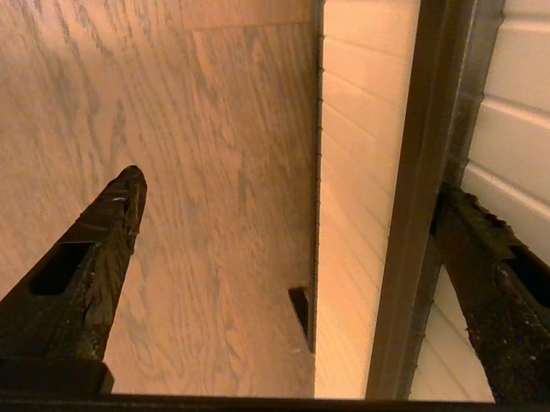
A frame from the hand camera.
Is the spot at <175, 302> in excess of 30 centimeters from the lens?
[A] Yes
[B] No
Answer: A
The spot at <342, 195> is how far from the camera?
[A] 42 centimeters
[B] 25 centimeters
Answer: B
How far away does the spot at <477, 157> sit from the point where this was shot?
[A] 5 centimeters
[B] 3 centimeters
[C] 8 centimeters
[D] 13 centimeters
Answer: D
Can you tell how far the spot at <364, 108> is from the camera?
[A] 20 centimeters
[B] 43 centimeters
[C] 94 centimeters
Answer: A
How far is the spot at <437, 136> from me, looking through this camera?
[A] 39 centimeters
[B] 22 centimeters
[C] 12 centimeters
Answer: C
